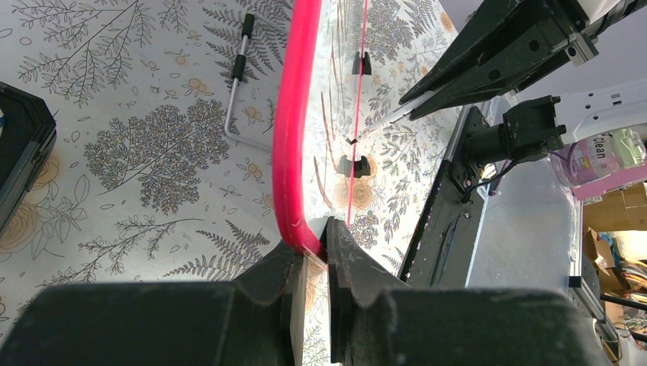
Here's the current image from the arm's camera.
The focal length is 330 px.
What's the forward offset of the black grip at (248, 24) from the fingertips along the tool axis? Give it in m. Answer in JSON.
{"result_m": 0.28}
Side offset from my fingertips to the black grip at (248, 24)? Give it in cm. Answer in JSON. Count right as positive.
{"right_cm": -8}
